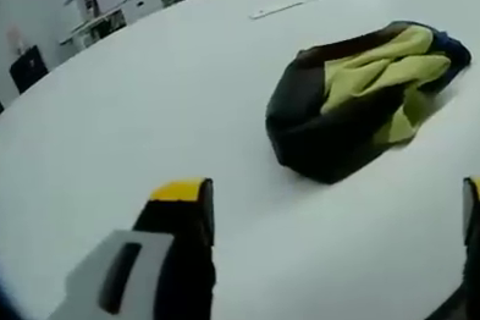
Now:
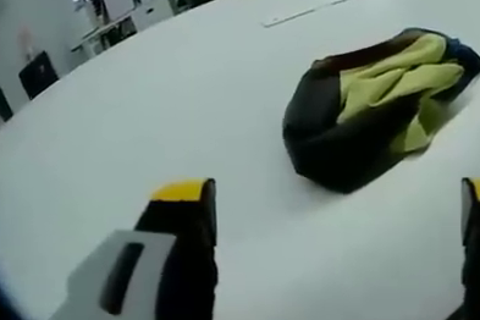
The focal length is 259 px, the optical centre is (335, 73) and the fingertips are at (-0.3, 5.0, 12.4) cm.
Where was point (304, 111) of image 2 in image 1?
[288, 100]
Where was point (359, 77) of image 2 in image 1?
[344, 67]
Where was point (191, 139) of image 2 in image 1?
[178, 132]
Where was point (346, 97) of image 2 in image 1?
[330, 87]
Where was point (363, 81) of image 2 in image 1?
[347, 71]
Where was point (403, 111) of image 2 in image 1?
[388, 102]
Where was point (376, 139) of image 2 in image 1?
[360, 130]
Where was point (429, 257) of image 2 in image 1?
[416, 251]
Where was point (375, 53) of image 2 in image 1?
[360, 44]
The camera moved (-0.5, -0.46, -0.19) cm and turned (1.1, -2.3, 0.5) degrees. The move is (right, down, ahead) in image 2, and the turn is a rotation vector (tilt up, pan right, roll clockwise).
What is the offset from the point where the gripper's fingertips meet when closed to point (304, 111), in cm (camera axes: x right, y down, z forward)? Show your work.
Match in image 1: (288, 100)
Lens distortion: small
With the camera's turn undone = (288, 100) rotated by (-1.1, 2.3, -0.5) degrees = (299, 105)
Shift in y = 105 − 111 = -6 px, too small to triangulate
Depth ≈ 22.7 cm
Right of the camera = (x − centre x) × depth ÷ focal length = (304 − 335) × 22.7 ÷ 259 = -2.7 cm
Down from the camera = (y − centre y) × depth ÷ focal length = (111 − 73) × 22.7 ÷ 259 = 3.3 cm
Offset = (right, down, depth) − fingertips = (-2.7, 3.3, 22.7) − (-0.3, 5.0, 12.4) = (-2.4, -1.7, 10.3) cm
Between the fingers? no
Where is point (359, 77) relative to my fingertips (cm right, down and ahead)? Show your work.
Match in image 1: (344, 67)
Lens distortion: small
With the camera's turn undone = (344, 67) rotated by (-1.1, 2.3, -0.5) degrees = (354, 72)
Shift in x = 354 − 359 = -5 px, too small to triangulate
Depth ≈ 24.8 cm
Right of the camera = (x − centre x) × depth ÷ focal length = (359 − 335) × 24.8 ÷ 259 = 2.3 cm
Down from the camera = (y − centre y) × depth ÷ focal length = (77 − 73) × 24.8 ÷ 259 = 0.4 cm
Offset = (right, down, depth) − fingertips = (2.3, 0.4, 24.8) − (-0.3, 5.0, 12.4) = (2.6, -4.6, 12.4) cm
Between the fingers? no
